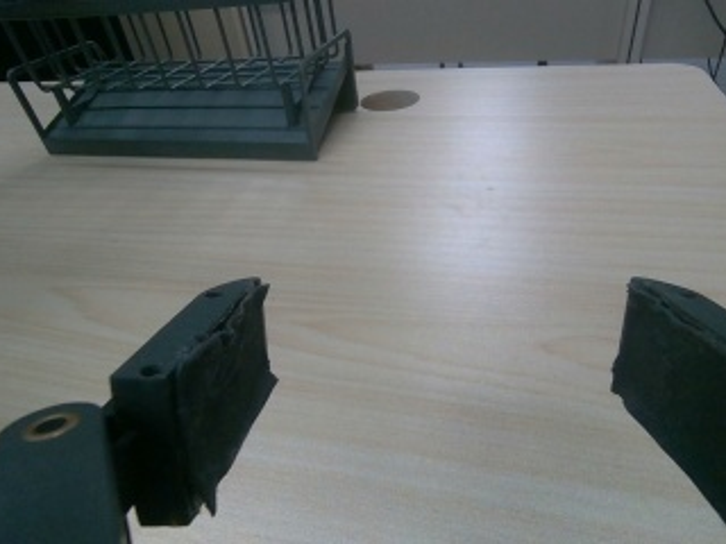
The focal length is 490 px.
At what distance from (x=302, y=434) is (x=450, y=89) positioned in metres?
0.34

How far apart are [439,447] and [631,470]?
0.06 meters

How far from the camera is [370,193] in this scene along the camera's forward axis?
291 millimetres

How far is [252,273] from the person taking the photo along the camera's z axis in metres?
0.24

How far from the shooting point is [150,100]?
38.6 cm

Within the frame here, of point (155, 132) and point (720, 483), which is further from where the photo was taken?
point (155, 132)

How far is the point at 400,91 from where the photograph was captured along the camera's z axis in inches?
16.91

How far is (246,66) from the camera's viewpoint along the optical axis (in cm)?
38.4

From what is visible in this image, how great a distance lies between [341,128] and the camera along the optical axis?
14.84 inches

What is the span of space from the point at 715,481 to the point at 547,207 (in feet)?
0.68

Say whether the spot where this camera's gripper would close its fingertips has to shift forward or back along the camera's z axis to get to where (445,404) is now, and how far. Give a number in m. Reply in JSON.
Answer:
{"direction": "forward", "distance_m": 0.057}

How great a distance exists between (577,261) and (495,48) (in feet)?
4.72

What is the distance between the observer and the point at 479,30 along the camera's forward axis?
56.54 inches

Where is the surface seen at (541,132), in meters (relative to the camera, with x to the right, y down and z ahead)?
(0.123, -0.096, 0.331)

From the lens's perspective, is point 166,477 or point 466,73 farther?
point 466,73

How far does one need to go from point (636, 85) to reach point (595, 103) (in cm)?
5.0

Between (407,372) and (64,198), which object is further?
(64,198)

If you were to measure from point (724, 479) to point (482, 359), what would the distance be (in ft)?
0.38

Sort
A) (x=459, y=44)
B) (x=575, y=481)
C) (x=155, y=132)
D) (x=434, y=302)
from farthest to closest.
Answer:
(x=459, y=44), (x=155, y=132), (x=434, y=302), (x=575, y=481)

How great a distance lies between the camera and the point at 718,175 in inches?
10.39

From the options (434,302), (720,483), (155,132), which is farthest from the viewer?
(155,132)

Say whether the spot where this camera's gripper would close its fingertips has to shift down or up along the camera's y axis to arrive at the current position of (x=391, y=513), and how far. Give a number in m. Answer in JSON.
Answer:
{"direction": "down", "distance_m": 0.061}

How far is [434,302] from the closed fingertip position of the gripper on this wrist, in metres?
0.10

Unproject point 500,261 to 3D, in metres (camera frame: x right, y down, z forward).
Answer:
(0.064, -0.005, 0.226)

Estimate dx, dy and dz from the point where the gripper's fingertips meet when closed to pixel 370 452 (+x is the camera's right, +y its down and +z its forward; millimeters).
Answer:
(-14, 49, 46)

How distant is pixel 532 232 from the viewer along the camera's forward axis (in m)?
0.24

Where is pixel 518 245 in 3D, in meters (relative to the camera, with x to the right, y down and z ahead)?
(0.076, -0.013, 0.235)
